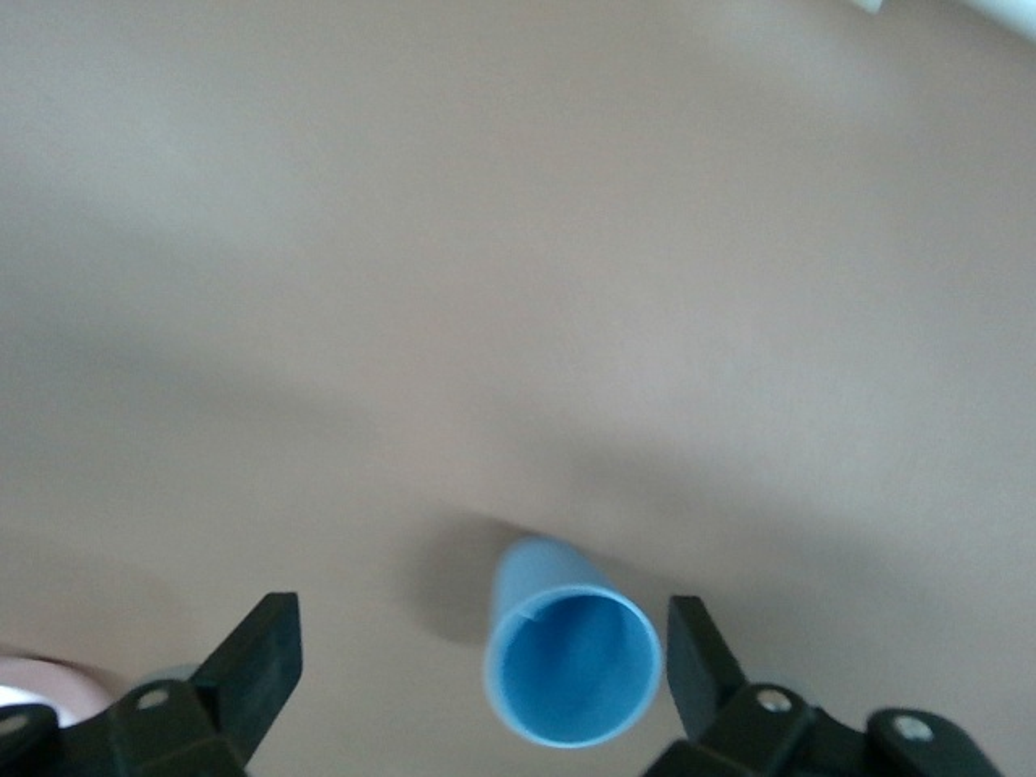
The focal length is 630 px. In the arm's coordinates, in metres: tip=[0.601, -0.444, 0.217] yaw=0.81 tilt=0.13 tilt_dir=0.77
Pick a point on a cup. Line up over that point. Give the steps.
Cup: pixel (573, 651)
Where the gripper would land: (458, 467)
Error right in the image ≈ 0.061 m
Error up in the image ≈ -0.103 m
Image right, in the arm's axes = (cos(yaw), sin(yaw)) = (cos(0.81), sin(0.81)) = (0.689, 0.724)
Image up, in the arm's axes = (-sin(yaw), cos(yaw)) = (-0.724, 0.689)
Move = error right × image right + error up × image up = 0.061 × (0.689, 0.724) + (-0.103) × (-0.724, 0.689) = (0.117, -0.027) m
Goal = tip + move = (0.601, -0.444) + (0.117, -0.027) = (0.718, -0.471) m
Length of the move = √(0.117² + (-0.027)²) = 0.120 m
Lined up to begin with (within 0.02 m)? 0.120 ≥ 0.02, so no
